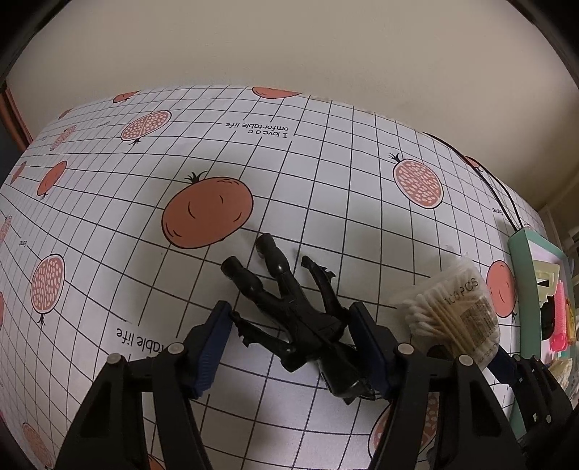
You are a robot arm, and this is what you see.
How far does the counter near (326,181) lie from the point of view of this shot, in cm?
It's about 17 cm away.
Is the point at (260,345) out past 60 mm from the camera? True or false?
True.
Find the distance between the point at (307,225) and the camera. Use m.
Somewhere near 0.15 m.
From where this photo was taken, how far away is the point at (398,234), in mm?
Close to 156 mm.
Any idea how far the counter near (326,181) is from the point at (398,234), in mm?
Roughly 71 mm in a straight line.
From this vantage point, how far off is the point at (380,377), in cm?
The depth is 7 cm.
